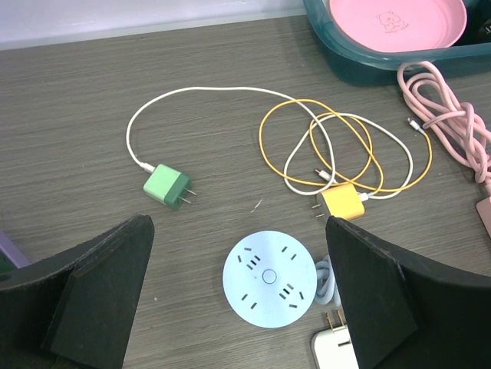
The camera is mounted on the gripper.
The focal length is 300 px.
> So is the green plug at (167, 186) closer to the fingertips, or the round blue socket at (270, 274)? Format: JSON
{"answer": "round blue socket"}
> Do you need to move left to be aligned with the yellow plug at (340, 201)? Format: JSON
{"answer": false}
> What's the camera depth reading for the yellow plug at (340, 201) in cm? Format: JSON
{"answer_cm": 35.8}
